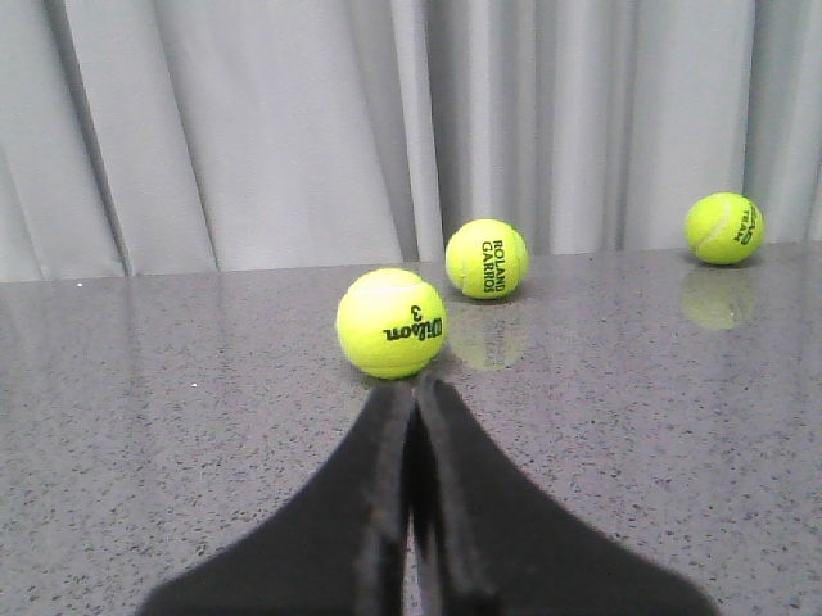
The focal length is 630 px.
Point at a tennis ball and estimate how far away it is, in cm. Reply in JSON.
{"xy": [392, 321], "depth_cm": 36.6}
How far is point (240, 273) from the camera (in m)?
0.677
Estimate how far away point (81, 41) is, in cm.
60.0
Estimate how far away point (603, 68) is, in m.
0.614
